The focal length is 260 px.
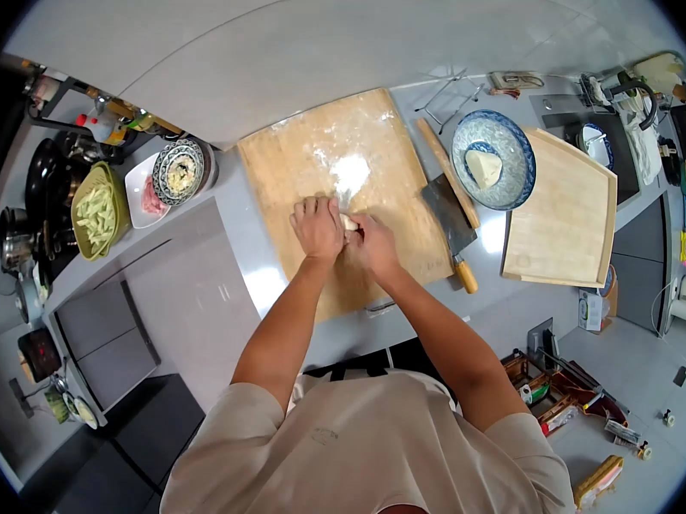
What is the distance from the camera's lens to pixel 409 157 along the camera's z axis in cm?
52.8

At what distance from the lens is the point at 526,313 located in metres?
1.468

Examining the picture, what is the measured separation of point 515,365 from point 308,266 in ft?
5.184

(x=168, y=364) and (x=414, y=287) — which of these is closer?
(x=414, y=287)

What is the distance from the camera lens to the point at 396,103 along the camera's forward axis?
534 millimetres

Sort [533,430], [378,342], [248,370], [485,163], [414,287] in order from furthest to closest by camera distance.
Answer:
[378,342]
[485,163]
[414,287]
[248,370]
[533,430]

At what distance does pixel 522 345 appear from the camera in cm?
144.8

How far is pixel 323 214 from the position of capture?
1.610ft

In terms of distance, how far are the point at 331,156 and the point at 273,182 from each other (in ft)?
0.445

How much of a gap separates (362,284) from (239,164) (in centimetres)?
39.2

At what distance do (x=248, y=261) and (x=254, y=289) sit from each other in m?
0.068

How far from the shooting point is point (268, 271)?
0.584 m

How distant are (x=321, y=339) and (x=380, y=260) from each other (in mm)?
263

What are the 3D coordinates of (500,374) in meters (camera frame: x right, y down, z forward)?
(0.226, 0.168, 0.301)

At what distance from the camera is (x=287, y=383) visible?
0.342 metres

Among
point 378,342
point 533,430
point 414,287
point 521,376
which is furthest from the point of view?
point 521,376

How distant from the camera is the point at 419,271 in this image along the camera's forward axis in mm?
566

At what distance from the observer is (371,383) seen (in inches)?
15.31

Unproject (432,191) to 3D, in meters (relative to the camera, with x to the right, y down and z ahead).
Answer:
(0.191, -0.141, 0.533)

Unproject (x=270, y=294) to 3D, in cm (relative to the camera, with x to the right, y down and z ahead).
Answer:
(-16.7, 8.7, 58.8)

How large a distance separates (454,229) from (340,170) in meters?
0.283

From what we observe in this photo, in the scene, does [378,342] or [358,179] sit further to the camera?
[378,342]
